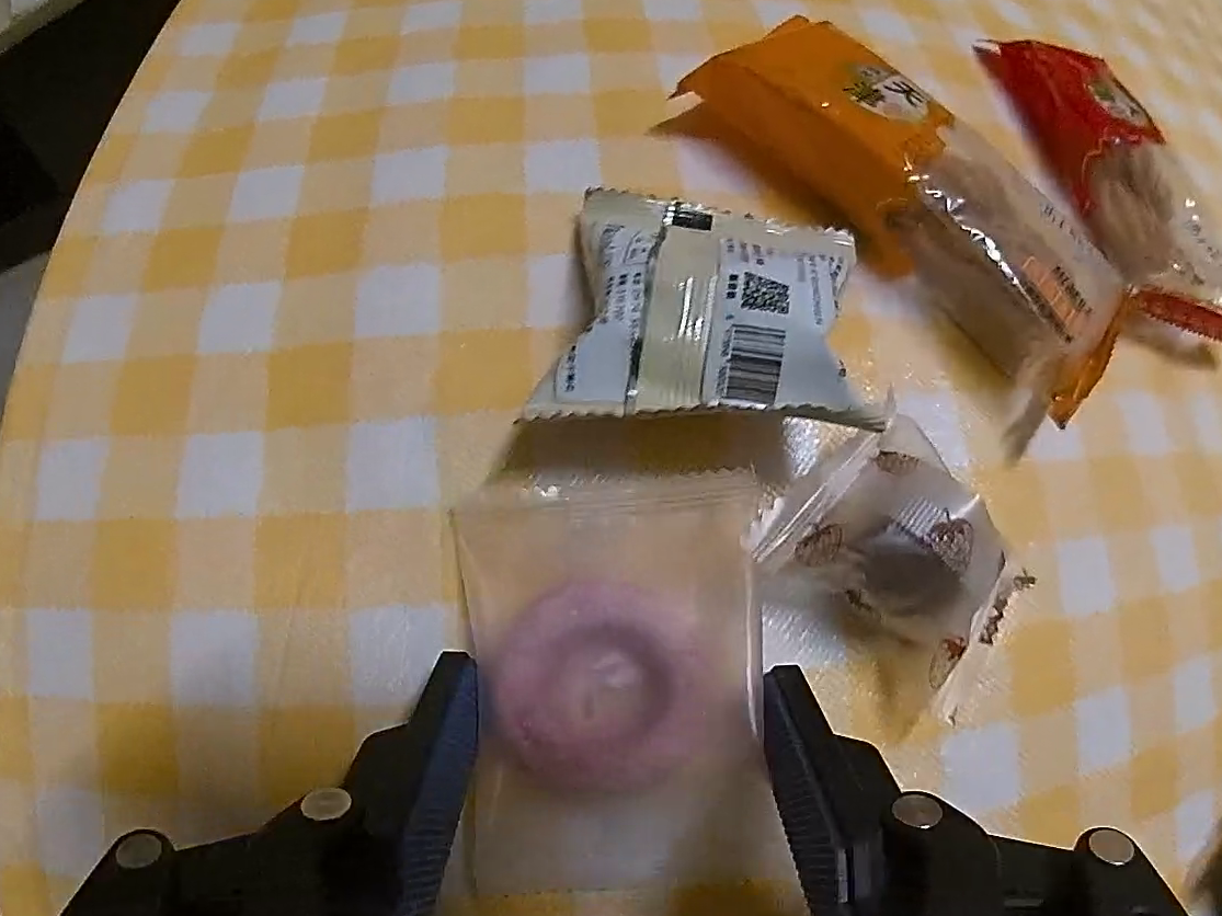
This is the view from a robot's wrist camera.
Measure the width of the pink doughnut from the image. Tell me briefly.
Probably around 3.7 cm.
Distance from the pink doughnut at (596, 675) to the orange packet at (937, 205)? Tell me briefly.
Just about 12.4 cm.
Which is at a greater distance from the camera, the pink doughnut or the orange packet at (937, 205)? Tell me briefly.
The orange packet, it's more distant.
